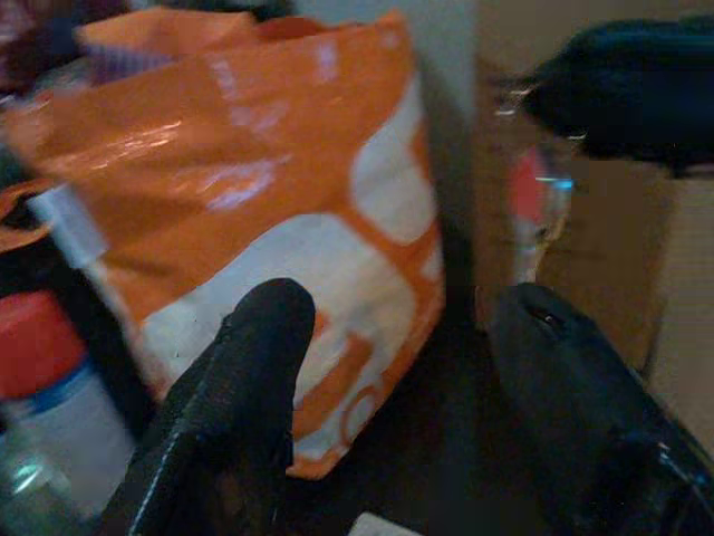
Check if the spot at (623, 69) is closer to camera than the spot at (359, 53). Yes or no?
yes
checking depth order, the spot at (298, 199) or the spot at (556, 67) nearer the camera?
the spot at (556, 67)
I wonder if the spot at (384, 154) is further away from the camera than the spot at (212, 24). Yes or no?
yes
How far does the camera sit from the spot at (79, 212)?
0.280 m
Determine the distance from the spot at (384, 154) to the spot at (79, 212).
0.222 m
